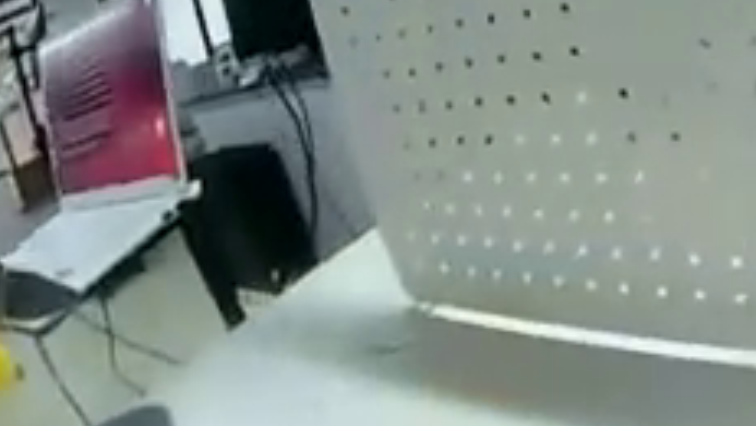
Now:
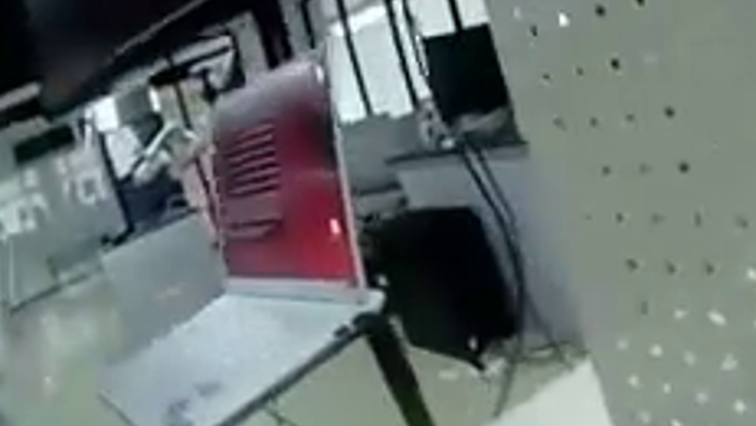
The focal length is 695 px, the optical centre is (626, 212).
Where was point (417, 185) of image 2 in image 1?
[214, 126]
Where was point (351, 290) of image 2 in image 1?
[174, 182]
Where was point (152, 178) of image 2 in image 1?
out of view
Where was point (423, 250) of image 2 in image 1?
[226, 178]
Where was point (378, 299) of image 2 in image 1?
[197, 189]
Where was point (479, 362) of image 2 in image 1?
[284, 298]
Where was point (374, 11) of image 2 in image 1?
out of view
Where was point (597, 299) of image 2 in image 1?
[371, 143]
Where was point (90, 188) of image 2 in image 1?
out of view
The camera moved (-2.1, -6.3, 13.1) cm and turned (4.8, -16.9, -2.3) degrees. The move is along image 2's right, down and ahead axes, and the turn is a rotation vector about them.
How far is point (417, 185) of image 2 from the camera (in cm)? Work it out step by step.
Same point in image 1: (214, 126)
Lens distortion: too large to triangulate
Depth by eye ≈ 292.9 cm
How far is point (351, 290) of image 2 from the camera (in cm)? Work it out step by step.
Same point in image 1: (174, 182)
Lens distortion: too large to triangulate
Depth by eye ≈ 62.4 cm
